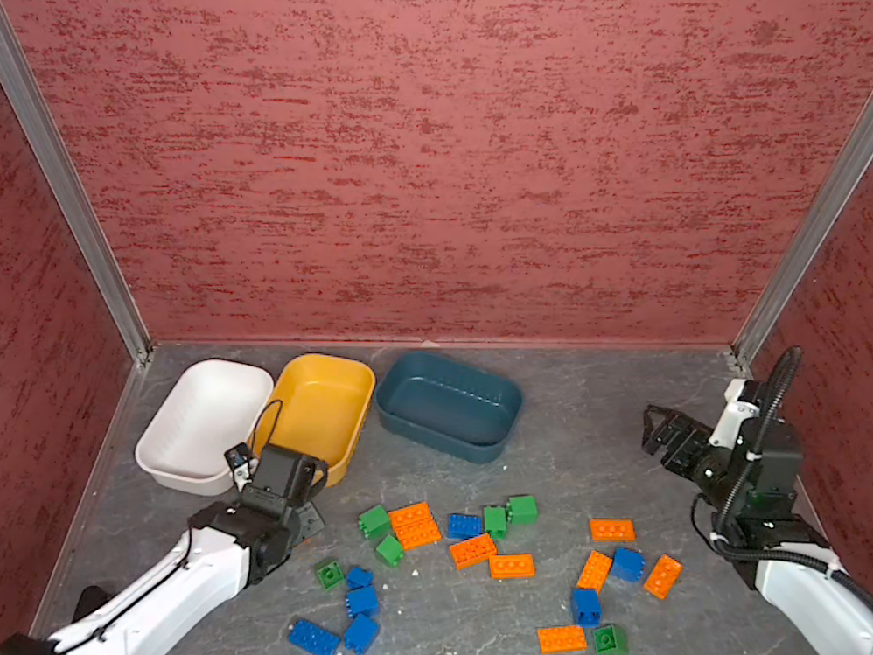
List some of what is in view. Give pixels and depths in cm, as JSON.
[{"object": "blue long lego brick", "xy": [308, 637], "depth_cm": 86.6}]
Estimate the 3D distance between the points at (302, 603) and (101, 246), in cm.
68.7
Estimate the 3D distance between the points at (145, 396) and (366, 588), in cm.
57.1
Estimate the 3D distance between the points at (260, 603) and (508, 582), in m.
0.364
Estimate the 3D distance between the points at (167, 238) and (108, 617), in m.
0.780
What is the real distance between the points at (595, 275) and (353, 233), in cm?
43.4
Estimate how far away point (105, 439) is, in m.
1.163
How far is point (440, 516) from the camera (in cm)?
99.8
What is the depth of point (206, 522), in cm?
61.5
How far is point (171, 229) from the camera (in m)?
1.073
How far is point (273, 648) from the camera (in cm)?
87.7
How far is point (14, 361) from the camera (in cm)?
88.8
